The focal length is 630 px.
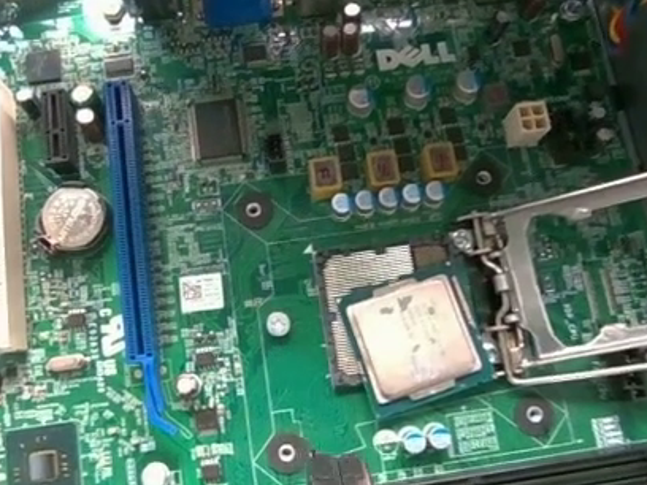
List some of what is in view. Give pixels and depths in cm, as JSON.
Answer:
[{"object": "motherboard socket", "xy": [348, 290], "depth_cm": 19.3}, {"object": "cpu", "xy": [414, 344], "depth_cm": 18.6}]

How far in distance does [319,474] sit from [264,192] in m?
0.093

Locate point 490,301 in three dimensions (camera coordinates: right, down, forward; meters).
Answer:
(0.052, 0.018, 0.195)

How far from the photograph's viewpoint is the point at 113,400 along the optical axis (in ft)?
0.612

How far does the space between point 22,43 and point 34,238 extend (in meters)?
0.071

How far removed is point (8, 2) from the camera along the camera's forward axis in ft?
0.705

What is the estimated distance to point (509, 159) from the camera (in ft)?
0.682

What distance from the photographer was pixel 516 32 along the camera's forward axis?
218 mm

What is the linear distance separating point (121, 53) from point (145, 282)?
0.083 m

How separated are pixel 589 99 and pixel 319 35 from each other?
0.093 metres

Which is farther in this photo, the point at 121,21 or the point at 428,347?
the point at 121,21

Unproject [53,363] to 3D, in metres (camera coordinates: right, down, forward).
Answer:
(-0.082, 0.037, 0.186)

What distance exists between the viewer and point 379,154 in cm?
19.8

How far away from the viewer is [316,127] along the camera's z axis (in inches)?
8.18

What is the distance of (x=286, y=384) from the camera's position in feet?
0.622

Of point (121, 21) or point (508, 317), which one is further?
point (121, 21)

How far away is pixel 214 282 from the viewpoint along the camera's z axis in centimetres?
19.5

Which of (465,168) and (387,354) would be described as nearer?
(387,354)
